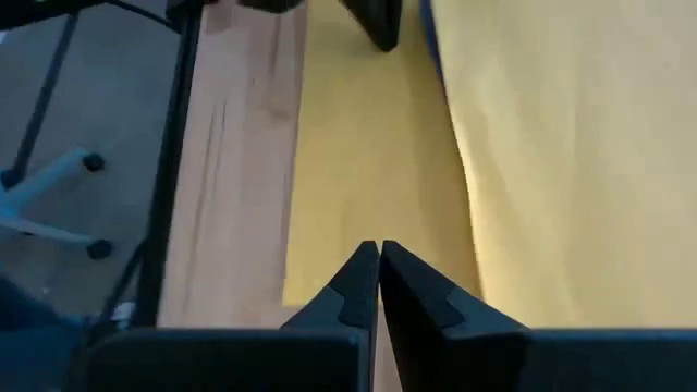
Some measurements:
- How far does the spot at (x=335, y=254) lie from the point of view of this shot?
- 222 mm
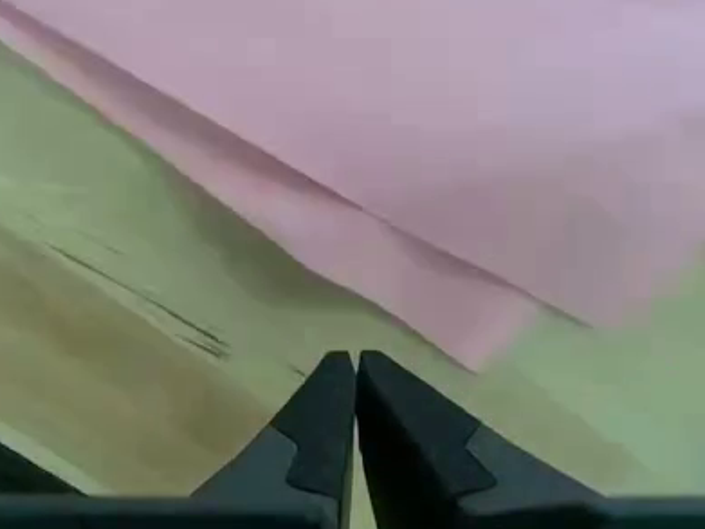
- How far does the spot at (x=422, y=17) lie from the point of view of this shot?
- 113 mm
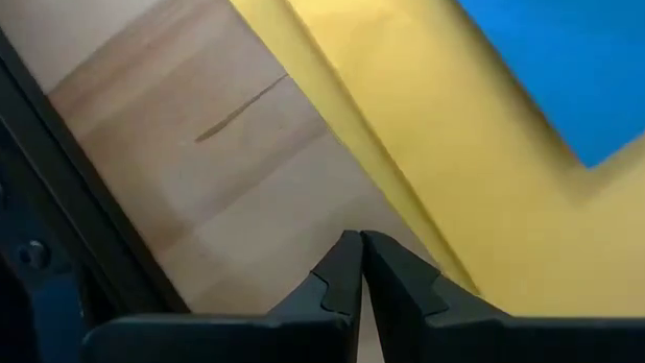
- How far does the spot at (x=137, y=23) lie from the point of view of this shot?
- 111 mm
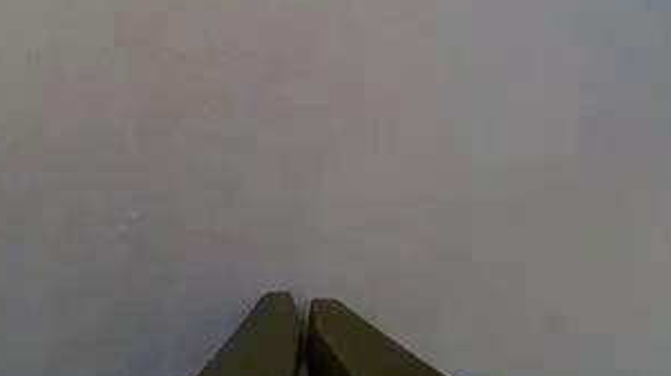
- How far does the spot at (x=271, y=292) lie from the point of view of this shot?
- 107 mm
